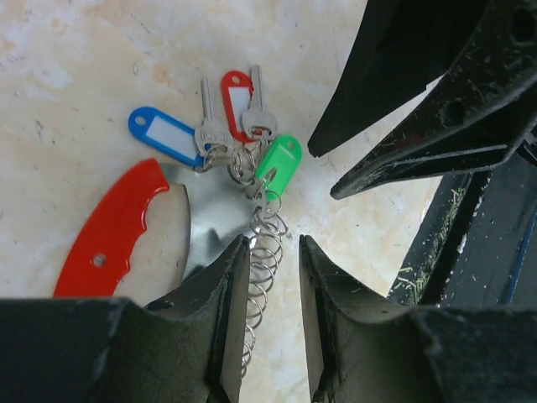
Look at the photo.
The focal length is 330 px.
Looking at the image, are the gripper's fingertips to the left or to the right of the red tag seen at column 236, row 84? right
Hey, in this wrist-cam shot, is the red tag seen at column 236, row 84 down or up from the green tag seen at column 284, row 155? up
